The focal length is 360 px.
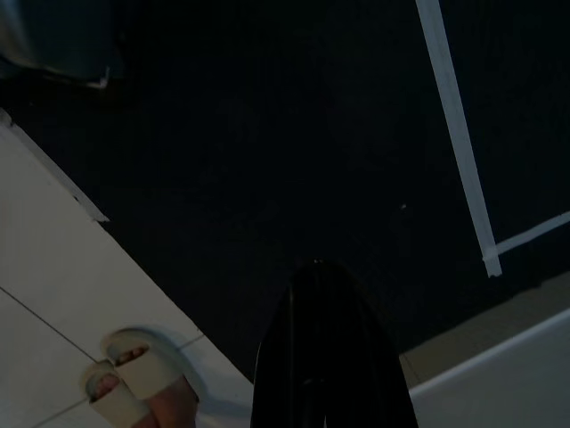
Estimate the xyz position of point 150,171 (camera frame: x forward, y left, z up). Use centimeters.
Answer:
(43.6, 16.3, 4.6)

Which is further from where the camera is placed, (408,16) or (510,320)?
(510,320)

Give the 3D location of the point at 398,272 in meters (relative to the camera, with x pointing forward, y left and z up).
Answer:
(0.526, -0.165, -0.091)

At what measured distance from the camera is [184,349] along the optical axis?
23.00 inches

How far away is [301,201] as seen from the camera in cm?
46.6

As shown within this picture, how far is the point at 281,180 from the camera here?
453 millimetres

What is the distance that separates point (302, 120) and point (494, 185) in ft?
0.918

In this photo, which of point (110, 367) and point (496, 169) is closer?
point (496, 169)

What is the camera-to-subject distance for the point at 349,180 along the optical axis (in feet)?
1.512

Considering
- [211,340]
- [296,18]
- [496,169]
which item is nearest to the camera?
[296,18]

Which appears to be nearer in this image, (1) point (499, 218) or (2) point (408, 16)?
(2) point (408, 16)

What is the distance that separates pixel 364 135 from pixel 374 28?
0.381 ft

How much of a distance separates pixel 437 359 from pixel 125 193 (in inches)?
21.11

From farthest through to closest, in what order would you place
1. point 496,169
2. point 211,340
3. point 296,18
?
point 211,340 > point 496,169 > point 296,18

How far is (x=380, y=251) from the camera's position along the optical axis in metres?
0.508

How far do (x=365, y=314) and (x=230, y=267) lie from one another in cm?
43.0

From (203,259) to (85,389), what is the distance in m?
0.342

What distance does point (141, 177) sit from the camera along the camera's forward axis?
1.437 feet

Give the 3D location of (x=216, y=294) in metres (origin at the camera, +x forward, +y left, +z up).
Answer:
(0.521, 0.099, -0.122)

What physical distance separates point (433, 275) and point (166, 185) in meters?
0.397

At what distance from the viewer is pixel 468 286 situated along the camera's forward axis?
0.552 m

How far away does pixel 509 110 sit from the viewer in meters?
0.445

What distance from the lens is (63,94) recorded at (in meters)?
0.397
